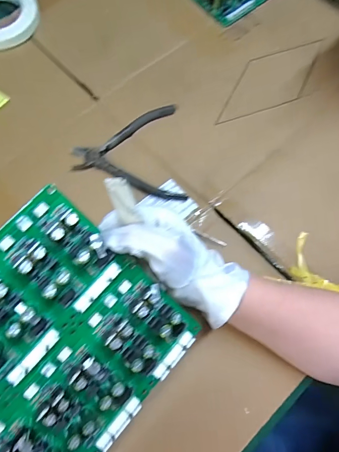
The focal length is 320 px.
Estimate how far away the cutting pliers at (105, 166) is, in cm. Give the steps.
Opposite edges: (73, 149), (188, 197)
Actual span across the view ≈ 15.7 cm
Span in the image = sqrt((188 - 73)^2 + (197 - 149)^2) = 125 px
Depth = focal length * actual span / span in the image = 320 * 15.7 / 125 = 40.2 cm
